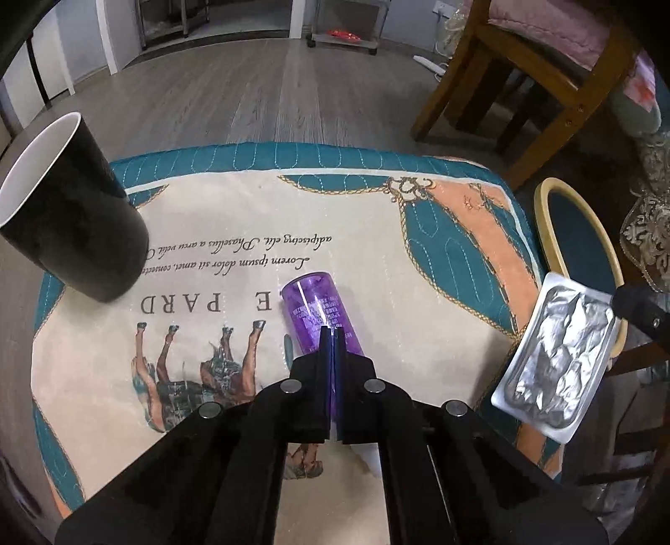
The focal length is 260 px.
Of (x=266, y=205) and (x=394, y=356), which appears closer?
(x=394, y=356)

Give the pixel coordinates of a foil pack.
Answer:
(557, 361)

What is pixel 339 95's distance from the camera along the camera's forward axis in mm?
674

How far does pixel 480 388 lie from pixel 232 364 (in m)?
0.17

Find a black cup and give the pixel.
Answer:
[80, 222]

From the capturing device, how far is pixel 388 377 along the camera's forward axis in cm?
15.4

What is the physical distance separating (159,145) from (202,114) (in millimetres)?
156

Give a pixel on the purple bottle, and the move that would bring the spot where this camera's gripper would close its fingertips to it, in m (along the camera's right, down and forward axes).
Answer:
(312,306), offset (-0.010, -0.017, 0.009)

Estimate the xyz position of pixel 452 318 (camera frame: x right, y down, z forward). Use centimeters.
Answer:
(9.0, 3.3, 17.6)

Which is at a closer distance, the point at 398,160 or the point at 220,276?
the point at 220,276

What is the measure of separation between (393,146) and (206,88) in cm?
66.3

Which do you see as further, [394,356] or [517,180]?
[517,180]

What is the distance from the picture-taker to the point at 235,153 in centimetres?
19.9

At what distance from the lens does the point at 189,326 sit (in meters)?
0.15

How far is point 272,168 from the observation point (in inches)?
7.86

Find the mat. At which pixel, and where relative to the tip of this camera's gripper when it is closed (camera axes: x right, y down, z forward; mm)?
(260, 260), offset (-49, -44, 41)

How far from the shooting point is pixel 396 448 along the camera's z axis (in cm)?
5.3

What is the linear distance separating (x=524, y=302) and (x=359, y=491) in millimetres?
206

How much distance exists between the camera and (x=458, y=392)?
154mm

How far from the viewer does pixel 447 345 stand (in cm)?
16.8

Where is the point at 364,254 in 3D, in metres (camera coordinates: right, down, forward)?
(0.023, -0.015, 0.186)
